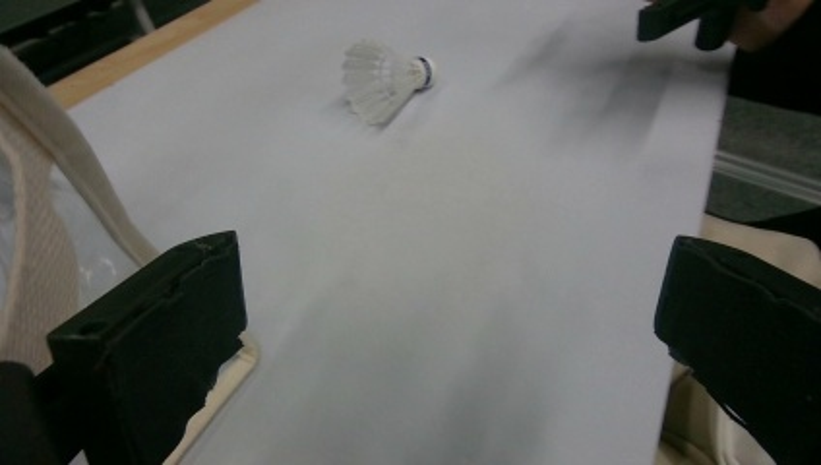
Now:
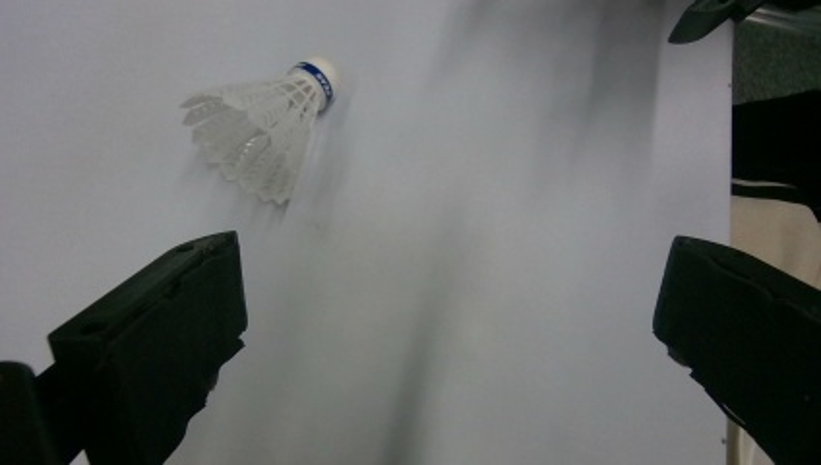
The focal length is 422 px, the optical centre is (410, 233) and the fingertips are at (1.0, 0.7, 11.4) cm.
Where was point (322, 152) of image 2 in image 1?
[415, 110]
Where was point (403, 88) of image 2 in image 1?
[477, 89]
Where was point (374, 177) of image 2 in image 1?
[444, 125]
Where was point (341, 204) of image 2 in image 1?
[418, 134]
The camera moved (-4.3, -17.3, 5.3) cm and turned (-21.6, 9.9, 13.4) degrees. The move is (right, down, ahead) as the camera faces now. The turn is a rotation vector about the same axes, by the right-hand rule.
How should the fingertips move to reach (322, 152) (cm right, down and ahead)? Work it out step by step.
In image 1: (415, 110)
Lens distortion: small
Without the rotation = (415, 110) rotated by (21.6, -9.9, -13.4) degrees = (277, -86)
Disparity in y = -86 - 152 = -238 px
Pixels from centre = -86 - 233 = -319 px
Depth = (focal length * move down - pixels from centre * move ahead) / disparity = (422 * (-17.3) - (-319) * 5.3) / (-238) = (-7300.6 - (-1690.7)) / (-238) = -5609.9 / (-238) = 23.6 cm
Right of the camera = (x - centre x) * depth / focal length = (322 - 410) * 23.6 / 422 = -4.9 cm
Down from the camera = (y - centre y) * depth / focal length = (152 - 233) * 23.6 / 422 = -4.5 cm
Offset = (right, down, depth) - fingertips = (-4.9, -4.5, 23.6) - (1.0, 0.7, 11.4) = (-5.9, -5.2, 12.2) cm
Would the fingertips close on that exact spot? no
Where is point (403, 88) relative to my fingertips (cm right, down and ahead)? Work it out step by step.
In image 1: (477, 89)
Lens distortion: small
Without the rotation = (477, 89) rotated by (21.6, -9.9, -13.4) degrees = (345, -130)
Disparity in y = -130 - 88 = -218 px
Pixels from centre = -130 - 233 = -363 px
Depth = (focal length * move down - pixels from centre * move ahead) / disparity = (422 * (-17.3) - (-363) * 5.3) / (-218) = (-7300.6 - (-1923.9)) / (-218) = -5376.7 / (-218) = 24.7 cm
Right of the camera = (x - centre x) * depth / focal length = (403 - 410) * 24.7 / 422 = -0.4 cm
Down from the camera = (y - centre y) * depth / focal length = (88 - 233) * 24.7 / 422 = -8.5 cm
Offset = (right, down, depth) - fingertips = (-0.4, -8.5, 24.7) - (1.0, 0.7, 11.4) = (-1.4, -9.2, 13.3) cm
Would the fingertips close on that exact spot? no
